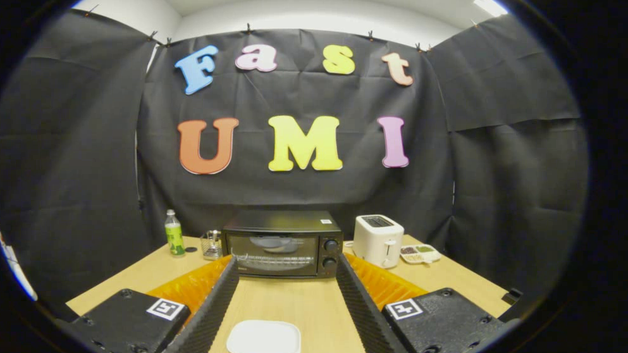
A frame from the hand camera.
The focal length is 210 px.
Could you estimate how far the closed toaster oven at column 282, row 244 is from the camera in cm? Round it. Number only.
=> 49
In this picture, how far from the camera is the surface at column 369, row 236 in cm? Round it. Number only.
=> 61
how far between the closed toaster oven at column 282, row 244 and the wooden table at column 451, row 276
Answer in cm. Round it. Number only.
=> 56
